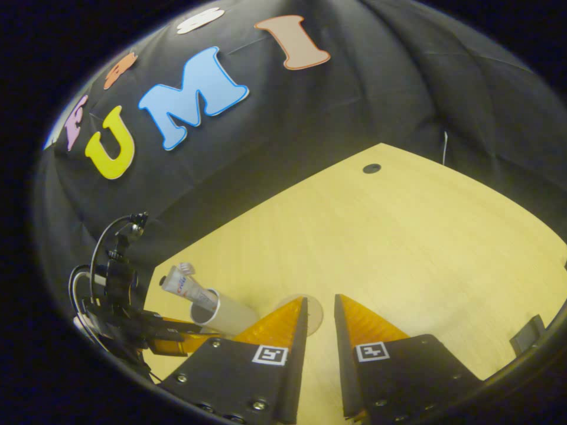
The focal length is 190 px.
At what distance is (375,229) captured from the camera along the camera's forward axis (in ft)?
1.040

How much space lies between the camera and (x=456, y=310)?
133 millimetres

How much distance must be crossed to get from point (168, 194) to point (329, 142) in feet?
1.966

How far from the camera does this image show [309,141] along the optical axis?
0.571 metres

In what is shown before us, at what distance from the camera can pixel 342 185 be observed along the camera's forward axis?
19.68 inches

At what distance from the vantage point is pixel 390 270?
23.9 cm

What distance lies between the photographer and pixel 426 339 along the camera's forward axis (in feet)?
0.175

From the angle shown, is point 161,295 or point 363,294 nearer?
point 363,294

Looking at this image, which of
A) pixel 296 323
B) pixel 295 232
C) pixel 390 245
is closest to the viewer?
pixel 296 323

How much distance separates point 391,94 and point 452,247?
56.3 centimetres

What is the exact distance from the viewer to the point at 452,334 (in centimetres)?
11.2

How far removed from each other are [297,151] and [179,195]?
0.447 metres

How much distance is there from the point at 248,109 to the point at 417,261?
578mm

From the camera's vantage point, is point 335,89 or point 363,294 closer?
point 363,294

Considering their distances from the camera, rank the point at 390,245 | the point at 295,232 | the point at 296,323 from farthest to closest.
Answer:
1. the point at 295,232
2. the point at 390,245
3. the point at 296,323

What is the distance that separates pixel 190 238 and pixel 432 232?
32.18 inches

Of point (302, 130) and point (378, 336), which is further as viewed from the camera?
point (302, 130)

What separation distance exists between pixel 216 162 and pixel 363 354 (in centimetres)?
63.1

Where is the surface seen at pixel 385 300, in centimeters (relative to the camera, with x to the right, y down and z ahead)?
(13.2, 12.9, 20.4)

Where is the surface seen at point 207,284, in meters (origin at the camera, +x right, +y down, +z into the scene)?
(-0.201, 0.202, 0.440)

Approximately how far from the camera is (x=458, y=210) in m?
0.241

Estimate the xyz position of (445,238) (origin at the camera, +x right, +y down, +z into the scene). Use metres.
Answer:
(0.248, 0.040, 0.221)

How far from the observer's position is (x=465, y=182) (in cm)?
27.1
